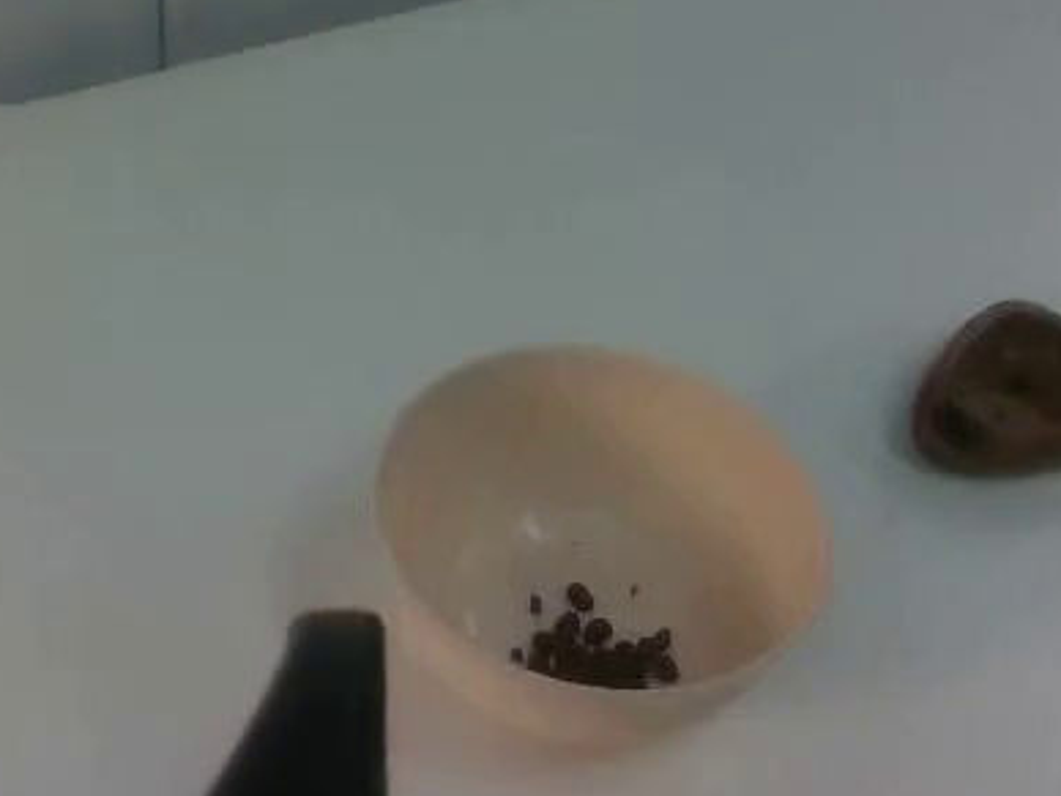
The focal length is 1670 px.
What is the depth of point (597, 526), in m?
0.610
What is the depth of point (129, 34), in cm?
83.9
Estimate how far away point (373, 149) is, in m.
0.794
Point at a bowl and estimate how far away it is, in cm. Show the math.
Location: (600, 510)
Edge pixels: (438, 379), (734, 693)
Span in the image = sqrt((734 - 438)^2 + (693 - 379)^2) = 432 px
Physical span ≈ 14.4 cm
Distance from the camera = focal length * physical span / span in the image = 1670 * 14.4 / 432 = 55.7 cm
